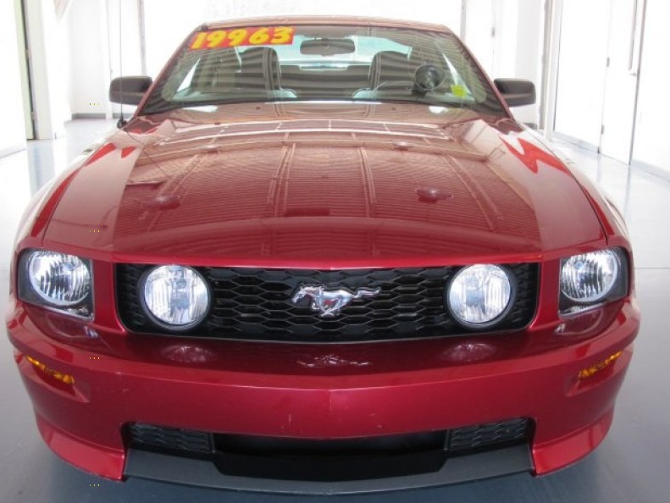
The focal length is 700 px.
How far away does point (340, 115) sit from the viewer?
7.12ft

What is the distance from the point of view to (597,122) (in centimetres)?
840

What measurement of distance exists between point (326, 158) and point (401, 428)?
0.69m

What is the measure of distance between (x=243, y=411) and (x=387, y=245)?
0.41m

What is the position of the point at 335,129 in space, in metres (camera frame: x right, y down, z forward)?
(0.00, -0.34, 1.98)

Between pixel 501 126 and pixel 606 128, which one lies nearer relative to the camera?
pixel 501 126

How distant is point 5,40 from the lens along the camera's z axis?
799 centimetres

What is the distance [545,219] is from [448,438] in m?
0.50

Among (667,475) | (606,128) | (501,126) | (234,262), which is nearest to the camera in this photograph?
(234,262)

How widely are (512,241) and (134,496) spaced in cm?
112

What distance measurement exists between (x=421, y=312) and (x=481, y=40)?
38.2ft

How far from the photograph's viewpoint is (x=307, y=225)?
54.4 inches

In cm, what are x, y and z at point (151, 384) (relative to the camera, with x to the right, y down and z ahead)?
(-35, 25, 133)

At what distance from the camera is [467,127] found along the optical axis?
6.98 feet

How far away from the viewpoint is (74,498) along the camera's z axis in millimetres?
1755

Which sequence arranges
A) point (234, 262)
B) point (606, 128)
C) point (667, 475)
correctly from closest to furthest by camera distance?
point (234, 262)
point (667, 475)
point (606, 128)

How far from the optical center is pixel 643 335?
2.78m

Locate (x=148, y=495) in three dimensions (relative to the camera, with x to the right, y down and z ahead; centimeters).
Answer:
(-47, 61, 176)

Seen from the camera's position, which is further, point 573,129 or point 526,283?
point 573,129

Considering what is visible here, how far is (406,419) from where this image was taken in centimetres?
132

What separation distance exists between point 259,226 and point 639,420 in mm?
1425

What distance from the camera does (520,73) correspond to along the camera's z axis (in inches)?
437

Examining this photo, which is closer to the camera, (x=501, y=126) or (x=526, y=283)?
(x=526, y=283)
